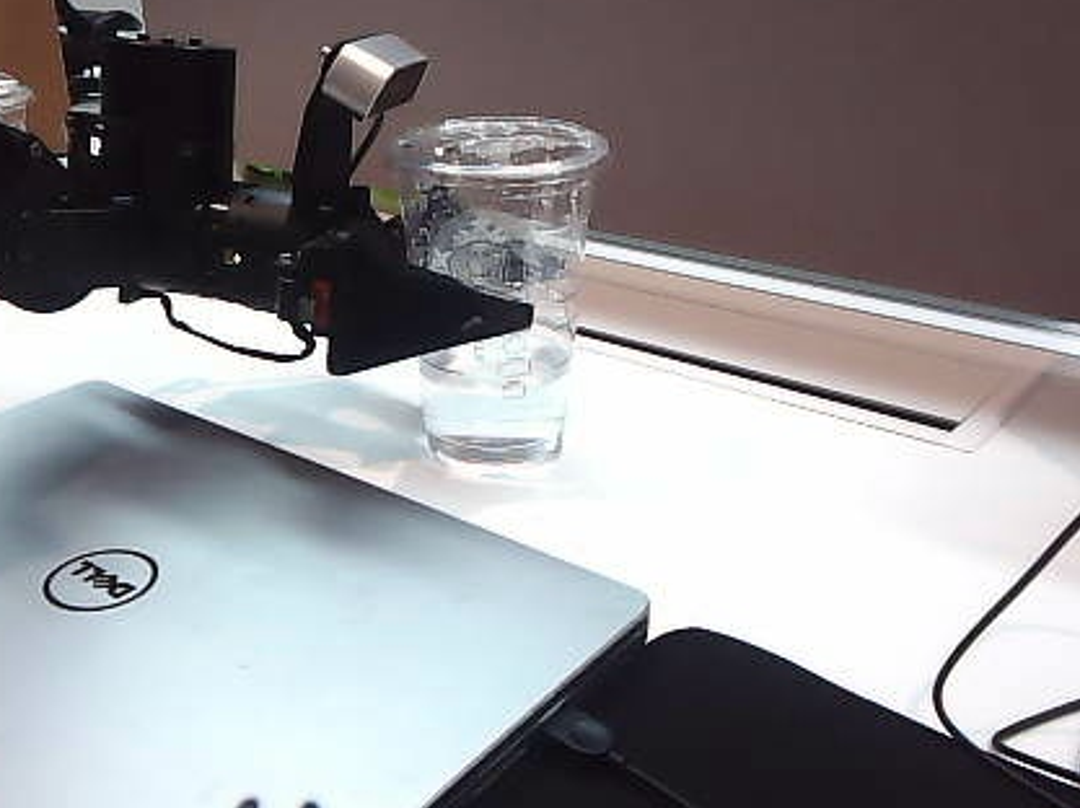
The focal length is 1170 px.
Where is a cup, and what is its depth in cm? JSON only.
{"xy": [506, 229], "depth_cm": 48.0}
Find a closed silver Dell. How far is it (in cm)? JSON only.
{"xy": [107, 633], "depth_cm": 39.3}
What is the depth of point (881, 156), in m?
0.666
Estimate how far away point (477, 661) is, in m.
0.373
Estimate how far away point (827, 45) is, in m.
0.665
